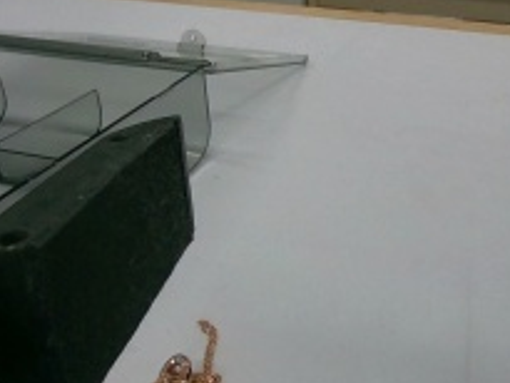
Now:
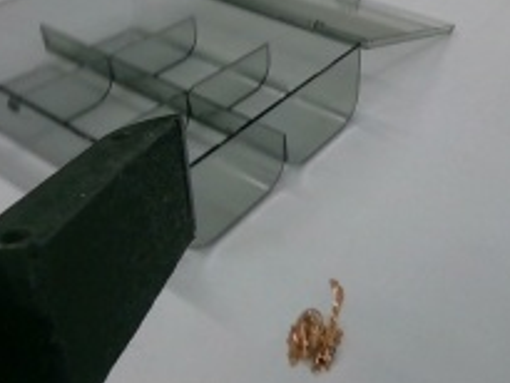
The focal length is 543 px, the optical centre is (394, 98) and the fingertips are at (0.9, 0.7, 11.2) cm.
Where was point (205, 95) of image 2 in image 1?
[18, 149]
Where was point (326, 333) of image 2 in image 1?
[197, 381]
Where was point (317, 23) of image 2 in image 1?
[150, 54]
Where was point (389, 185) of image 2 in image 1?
[258, 209]
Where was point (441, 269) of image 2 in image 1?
[331, 279]
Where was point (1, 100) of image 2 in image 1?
out of view
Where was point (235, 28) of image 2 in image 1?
[52, 83]
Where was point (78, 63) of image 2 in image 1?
out of view
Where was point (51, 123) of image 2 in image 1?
out of view
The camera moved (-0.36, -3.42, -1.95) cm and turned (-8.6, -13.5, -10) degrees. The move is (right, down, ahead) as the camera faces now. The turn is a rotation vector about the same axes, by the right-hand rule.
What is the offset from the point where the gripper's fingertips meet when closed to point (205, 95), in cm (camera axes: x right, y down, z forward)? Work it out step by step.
In image 1: (18, 149)
Lens distortion: small
Without the rotation = (18, 149) rotated by (8.6, 13.5, 10) degrees = (186, 18)
Disparity in y = 18 − 95 = -77 px
Pixels from centre = 18 − 98 = -80 px
Depth = (focal length × move down − pixels from centre × move ahead) ÷ disparity = (543 × (-3.42) − (-80) × (-1.95)) ÷ (-77) = (-1857.06 − 156) ÷ (-77) = -2013.06 ÷ (-77) = 26.1 cm
Right of the camera = (x − centre x) × depth ÷ focal length = (205 − 394) × 26.1 ÷ 543 = -9.1 cm
Down from the camera = (y − centre y) × depth ÷ focal length = (95 − 98) × 26.1 ÷ 543 = -0.1 cm
From the fingertips = (right, down, depth) − fingertips = (-9.1, -0.1, 26.1) − (0.9, 0.7, 11.2) = (-10.0, -0.8, 14.9) cm
Would closing now pinch that exact spot? no
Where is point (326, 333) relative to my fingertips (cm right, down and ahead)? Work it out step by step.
In image 1: (197, 381)
Lens distortion: small
Without the rotation = (197, 381) rotated by (8.6, 13.5, 10) degrees = (306, 248)
Disparity in y = 248 − 333 = -85 px
Pixels from centre = 248 − 98 = 150 px
Depth = (focal length × move down − pixels from centre × move ahead) ÷ disparity = (543 × (-3.42) − 150 × (-1.95)) ÷ (-85) = (-1857.06 − (-292.5)) ÷ (-85) = -1564.56 ÷ (-85) = 18.4 cm
Right of the camera = (x − centre x) × depth ÷ focal length = (326 − 394) × 18.4 ÷ 543 = -2.3 cm
Down from the camera = (y − centre y) × depth ÷ focal length = (333 − 98) × 18.4 ÷ 543 = 8.0 cm
From the fingertips = (right, down, depth) − fingertips = (-2.3, 8.0, 18.4) − (0.9, 0.7, 11.2) = (-3.2, 7.3, 7.2) cm
Would closing now pinch that exact spot? no
